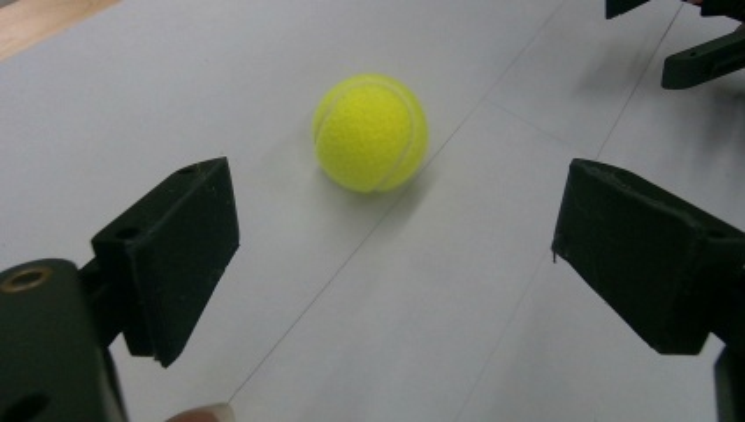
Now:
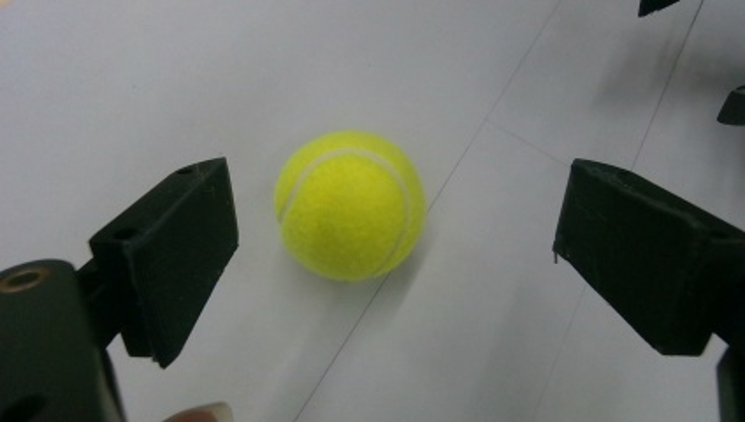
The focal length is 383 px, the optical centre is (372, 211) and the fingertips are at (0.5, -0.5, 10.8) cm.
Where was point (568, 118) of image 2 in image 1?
[553, 102]
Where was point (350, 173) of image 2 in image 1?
[371, 93]
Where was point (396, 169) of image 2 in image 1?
[406, 97]
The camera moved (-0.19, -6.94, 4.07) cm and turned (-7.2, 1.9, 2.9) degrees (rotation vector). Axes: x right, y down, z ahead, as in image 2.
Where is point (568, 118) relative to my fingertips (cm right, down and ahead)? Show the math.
Same point in image 1: (553, 102)
Lens distortion: small
Without the rotation = (553, 102) rotated by (7.2, -1.9, -2.9) degrees = (539, 41)
Shift in y = 41 - 118 = -77 px
Pixels from centre = 41 - 211 = -170 px
Depth = (focal length × move down - pixels from centre × move ahead) / shift = (383 × (-6.94) - (-170) × 4.07) / (-77) = (-2658.02 - (-691.9)) / (-77) = -1966.12 / (-77) = 25.5 cm
Right of the camera = (x - centre x) × depth / focal length = (568 - 372) × 25.5 / 383 = 13.0 cm
Down from the camera = (y - centre y) × depth / focal length = (118 - 211) × 25.5 / 383 = -6.2 cm
From the fingertips = (right, down, depth) - fingertips = (13.0, -6.2, 25.5) - (0.5, -0.5, 10.8) = (12.5, -5.7, 14.7) cm
If I closed now, would that point be between the fingertips? no
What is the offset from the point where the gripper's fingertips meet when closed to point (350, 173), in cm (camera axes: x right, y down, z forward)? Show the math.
Same point in image 1: (371, 93)
Lens distortion: small
Without the rotation = (371, 93) rotated by (7.2, -1.9, -2.9) degrees = (350, 38)
Shift in y = 38 - 173 = -135 px
Pixels from centre = 38 - 211 = -173 px
Depth = (focal length × move down - pixels from centre × move ahead) / shift = (383 × (-6.94) - (-173) × 4.07) / (-135) = (-2658.02 - (-704.11)) / (-135) = -1953.91 / (-135) = 14.5 cm
Right of the camera = (x - centre x) × depth / focal length = (350 - 372) × 14.5 / 383 = -0.8 cm
Down from the camera = (y - centre y) × depth / focal length = (173 - 211) × 14.5 / 383 = -1.4 cm
From the fingertips = (right, down, depth) - fingertips = (-0.8, -1.4, 14.5) - (0.5, -0.5, 10.8) = (-1.3, -0.9, 3.7) cm
If I closed now, would that point be between the fingertips? no
